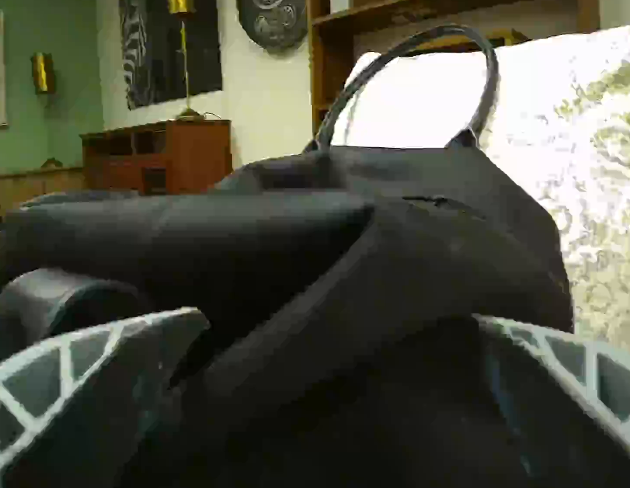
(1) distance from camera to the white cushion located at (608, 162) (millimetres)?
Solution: Maybe 290 mm.
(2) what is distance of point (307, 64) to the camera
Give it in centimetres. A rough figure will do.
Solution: Close to 218 cm.
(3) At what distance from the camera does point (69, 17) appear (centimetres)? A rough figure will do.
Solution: About 360 cm.
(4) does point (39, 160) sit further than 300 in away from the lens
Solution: No.
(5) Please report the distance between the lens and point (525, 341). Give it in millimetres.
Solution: Its depth is about 84 mm.
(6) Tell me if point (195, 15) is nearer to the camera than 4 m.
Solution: Yes.
